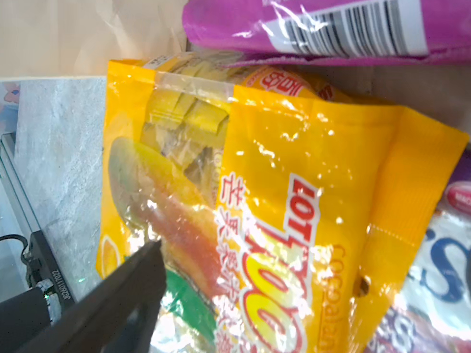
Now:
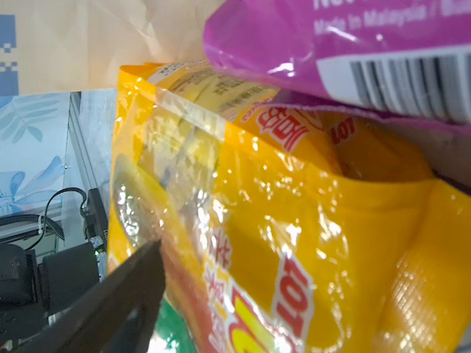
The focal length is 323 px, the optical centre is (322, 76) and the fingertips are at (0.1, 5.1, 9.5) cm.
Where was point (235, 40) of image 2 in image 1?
[207, 17]
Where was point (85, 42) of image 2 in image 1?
[55, 29]
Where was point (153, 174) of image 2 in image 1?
[156, 146]
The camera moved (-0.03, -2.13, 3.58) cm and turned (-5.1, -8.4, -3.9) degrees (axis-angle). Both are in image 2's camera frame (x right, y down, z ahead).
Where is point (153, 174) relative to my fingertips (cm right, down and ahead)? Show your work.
In image 1: (156, 146)
Lens distortion: small
Corrected for the turn = (156, 146) rotated by (5.1, 8.4, 3.9) degrees = (211, 104)
Shift in y = 104 − 174 = -70 px
Pixels from centre = 104 − 76 = 28 px
Depth = (focal length × move down − pixels from centre × move ahead) ÷ shift = (323 × (-2.13) − 28 × 3.58) ÷ (-70) = (-687.99 − 100.24) ÷ (-70) = -788.23 ÷ (-70) = 11.3 cm
Right of the camera ≈ -5.9 cm
Down from the camera ≈ 3.2 cm
From the fingertips = (right, down, depth) − fingertips = (-5.9, 3.2, 11.3) − (0.1, 5.1, 9.5) = (-6.0, -1.9, 1.8) cm
Would the fingertips close on that exact spot? no
